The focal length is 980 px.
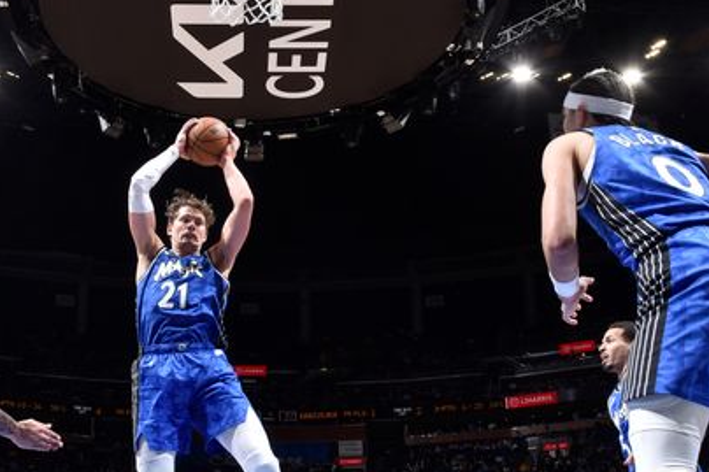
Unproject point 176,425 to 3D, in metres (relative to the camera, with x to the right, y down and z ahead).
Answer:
(-1.01, 1.07, 5.44)

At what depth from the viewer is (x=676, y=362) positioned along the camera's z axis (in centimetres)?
327

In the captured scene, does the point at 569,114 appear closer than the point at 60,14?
Yes

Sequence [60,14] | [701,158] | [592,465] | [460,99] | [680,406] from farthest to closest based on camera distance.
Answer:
[592,465]
[460,99]
[60,14]
[701,158]
[680,406]

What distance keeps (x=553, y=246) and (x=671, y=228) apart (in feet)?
1.49

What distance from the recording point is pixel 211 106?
1135cm

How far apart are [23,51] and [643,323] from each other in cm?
889

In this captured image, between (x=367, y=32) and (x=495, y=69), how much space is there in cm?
1171

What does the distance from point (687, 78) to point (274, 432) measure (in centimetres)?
2195

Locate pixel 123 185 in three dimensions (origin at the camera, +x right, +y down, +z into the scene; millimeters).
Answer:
(-7542, -1667, 31449)

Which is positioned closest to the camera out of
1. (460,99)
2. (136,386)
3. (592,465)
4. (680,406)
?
(680,406)

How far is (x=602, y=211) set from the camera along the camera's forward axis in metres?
3.77

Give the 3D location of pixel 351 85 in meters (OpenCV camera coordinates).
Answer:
(-0.04, -1.73, 11.32)

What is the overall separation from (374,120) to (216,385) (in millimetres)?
6847

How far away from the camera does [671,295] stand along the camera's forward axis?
342 cm

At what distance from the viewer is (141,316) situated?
5774 mm

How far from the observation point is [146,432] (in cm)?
537

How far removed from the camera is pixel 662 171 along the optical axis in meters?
3.77

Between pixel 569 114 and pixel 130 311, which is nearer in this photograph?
pixel 569 114

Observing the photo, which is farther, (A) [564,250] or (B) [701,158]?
(B) [701,158]

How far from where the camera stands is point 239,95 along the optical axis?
1122cm

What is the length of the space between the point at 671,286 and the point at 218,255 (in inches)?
127

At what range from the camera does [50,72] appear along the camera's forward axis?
1111 cm
